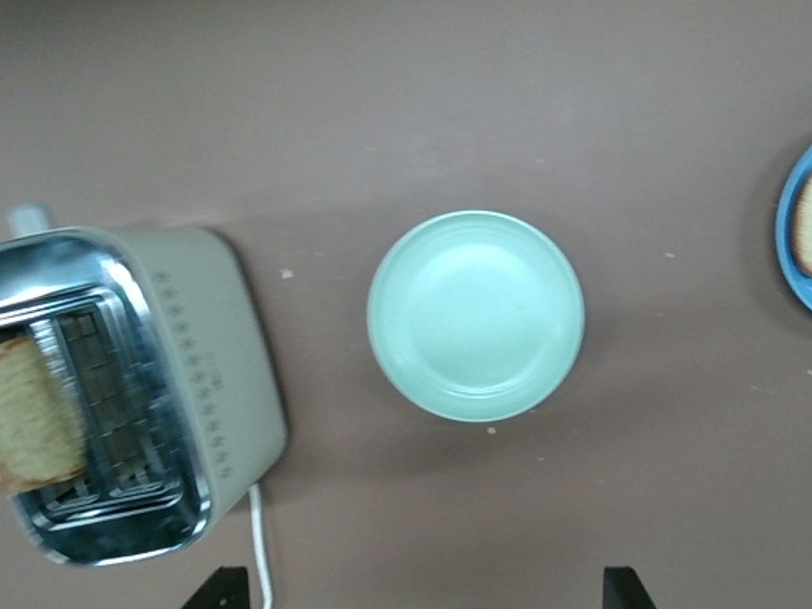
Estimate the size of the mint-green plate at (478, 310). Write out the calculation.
Real size: about 20.2 cm
Edges: (368, 316), (583, 316)
Size in the image = 583 - 368 = 215 px
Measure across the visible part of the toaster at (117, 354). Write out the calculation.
Real size: about 24.3 cm
Edges: (77, 228), (178, 547)
Size in the image = sqrt((178 - 77)^2 + (547 - 228)^2) = 335 px
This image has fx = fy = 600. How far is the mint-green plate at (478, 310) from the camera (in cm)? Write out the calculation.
Distance = focal length * real size / size in the image = 600 * 20.2 / 215 = 56.4 cm
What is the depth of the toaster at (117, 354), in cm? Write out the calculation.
Distance = focal length * real size / size in the image = 600 * 24.3 / 335 = 43.5 cm
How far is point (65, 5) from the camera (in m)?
0.55
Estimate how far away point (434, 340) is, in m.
0.58
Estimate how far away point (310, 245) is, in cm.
58.1
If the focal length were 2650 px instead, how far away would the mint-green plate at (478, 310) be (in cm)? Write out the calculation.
Distance = focal length * real size / size in the image = 2650 * 20.2 / 215 = 249.0 cm
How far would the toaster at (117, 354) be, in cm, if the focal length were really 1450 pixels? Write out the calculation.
Distance = focal length * real size / size in the image = 1450 * 24.3 / 335 = 105.2 cm
